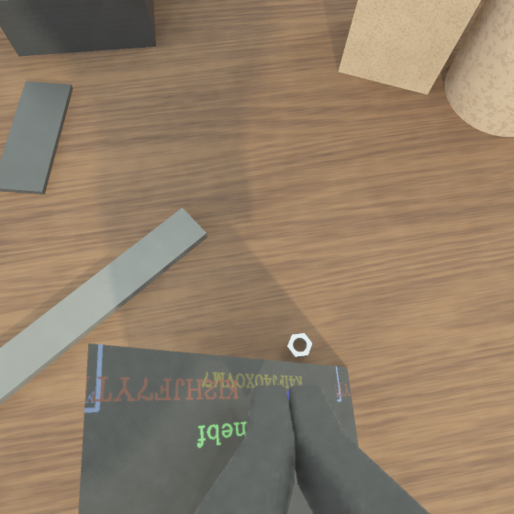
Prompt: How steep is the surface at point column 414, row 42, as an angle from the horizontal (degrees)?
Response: Roughly 90 degrees.

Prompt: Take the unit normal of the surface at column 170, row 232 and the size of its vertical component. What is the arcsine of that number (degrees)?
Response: Roughly 90 degrees.

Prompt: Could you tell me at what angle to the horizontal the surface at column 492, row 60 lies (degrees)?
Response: Roughly 87 degrees.

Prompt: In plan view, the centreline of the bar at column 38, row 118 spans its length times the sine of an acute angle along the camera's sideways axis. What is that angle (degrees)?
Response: Roughly 1 degree.

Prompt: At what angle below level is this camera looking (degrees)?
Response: Roughly 70 degrees.

